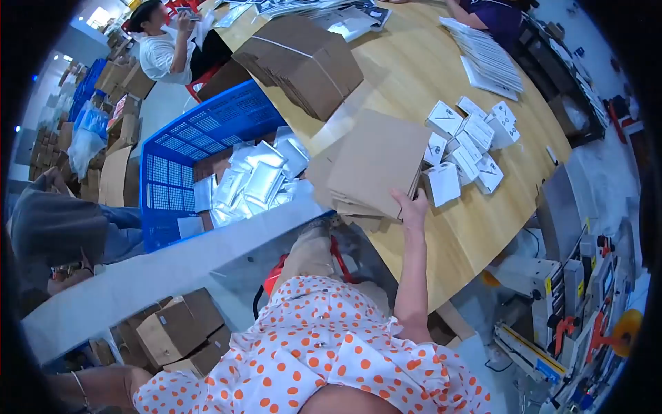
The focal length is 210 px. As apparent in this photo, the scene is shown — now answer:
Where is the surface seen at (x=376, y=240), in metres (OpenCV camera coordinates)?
(0.128, 0.061, 0.597)

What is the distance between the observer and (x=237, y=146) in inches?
51.76

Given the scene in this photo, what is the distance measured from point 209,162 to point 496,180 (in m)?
1.67

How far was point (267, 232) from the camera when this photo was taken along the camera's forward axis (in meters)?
0.53

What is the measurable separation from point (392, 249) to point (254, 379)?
495mm

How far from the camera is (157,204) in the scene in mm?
978

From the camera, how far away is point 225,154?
1.32 m

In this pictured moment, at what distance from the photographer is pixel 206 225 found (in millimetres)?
1264

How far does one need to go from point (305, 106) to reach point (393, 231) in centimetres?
45.4

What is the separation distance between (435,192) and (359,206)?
222 mm

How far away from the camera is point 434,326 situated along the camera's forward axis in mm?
1294

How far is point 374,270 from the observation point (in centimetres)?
135.5

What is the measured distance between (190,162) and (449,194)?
1.63m

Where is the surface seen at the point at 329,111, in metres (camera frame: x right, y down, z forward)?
(-0.004, -0.338, 0.611)

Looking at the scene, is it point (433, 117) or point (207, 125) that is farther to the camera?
point (207, 125)

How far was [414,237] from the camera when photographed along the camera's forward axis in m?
0.42

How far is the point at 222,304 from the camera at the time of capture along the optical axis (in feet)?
4.29

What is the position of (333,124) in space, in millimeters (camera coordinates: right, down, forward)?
(7, -295, 623)

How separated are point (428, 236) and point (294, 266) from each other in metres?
0.40
